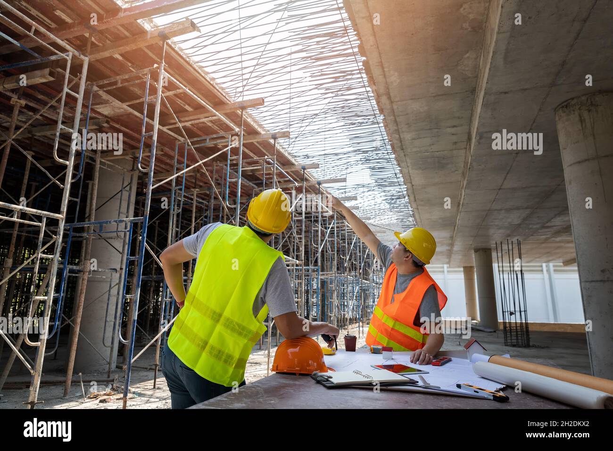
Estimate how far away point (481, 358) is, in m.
2.521
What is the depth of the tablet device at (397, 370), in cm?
242.0
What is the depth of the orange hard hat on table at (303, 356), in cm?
226.0
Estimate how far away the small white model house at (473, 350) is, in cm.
290.6
